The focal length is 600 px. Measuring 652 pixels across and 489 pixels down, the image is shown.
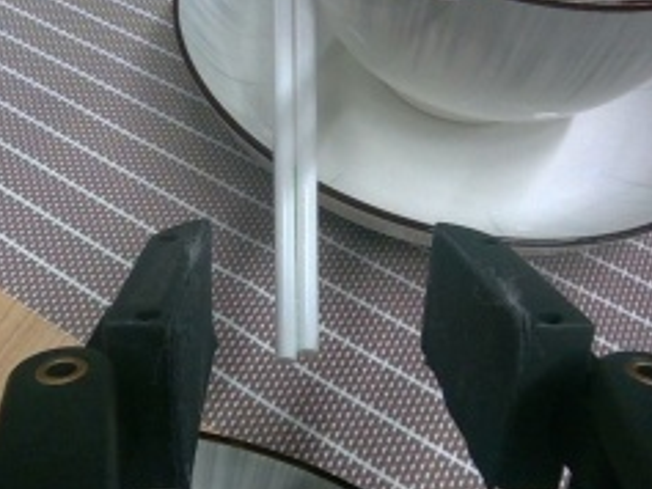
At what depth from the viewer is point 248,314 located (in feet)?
0.521

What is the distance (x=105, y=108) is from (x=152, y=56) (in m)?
0.029

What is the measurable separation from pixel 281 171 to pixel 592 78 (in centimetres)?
7.6

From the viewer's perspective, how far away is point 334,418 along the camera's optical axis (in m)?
0.147

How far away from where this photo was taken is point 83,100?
0.633 ft

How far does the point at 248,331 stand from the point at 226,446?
56 mm

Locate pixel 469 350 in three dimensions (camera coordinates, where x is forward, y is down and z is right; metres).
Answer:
(0.086, 0.015, 0.020)

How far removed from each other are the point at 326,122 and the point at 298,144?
0.059 metres

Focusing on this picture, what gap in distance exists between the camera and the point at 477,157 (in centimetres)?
18.8

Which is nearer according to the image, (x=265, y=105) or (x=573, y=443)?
(x=573, y=443)

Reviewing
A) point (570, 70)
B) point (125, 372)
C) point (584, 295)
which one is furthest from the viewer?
point (584, 295)

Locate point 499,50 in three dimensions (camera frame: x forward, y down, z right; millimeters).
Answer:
(137, -43, 38)

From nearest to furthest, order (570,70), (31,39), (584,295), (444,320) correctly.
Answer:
1. (444,320)
2. (570,70)
3. (584,295)
4. (31,39)

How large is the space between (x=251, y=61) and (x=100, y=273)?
0.282ft

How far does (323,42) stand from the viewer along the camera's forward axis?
203mm

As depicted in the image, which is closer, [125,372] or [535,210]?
[125,372]

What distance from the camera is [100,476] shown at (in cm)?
5.3

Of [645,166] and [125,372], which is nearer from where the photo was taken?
[125,372]

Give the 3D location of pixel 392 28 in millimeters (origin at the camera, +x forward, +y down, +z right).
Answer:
(144, -51, 15)

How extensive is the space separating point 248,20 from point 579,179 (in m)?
0.118

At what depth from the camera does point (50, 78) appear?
0.197 metres

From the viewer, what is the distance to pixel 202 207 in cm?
17.6

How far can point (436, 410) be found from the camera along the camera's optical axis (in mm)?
152
